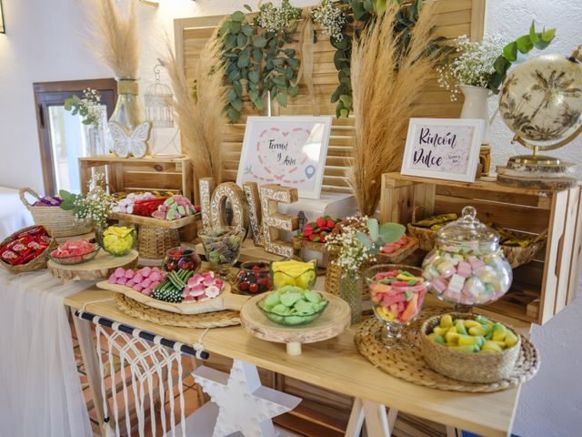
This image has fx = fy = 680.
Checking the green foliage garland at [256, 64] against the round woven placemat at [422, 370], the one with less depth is the round woven placemat.
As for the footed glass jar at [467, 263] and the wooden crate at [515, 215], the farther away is the wooden crate.
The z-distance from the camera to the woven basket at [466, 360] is 1.31m.
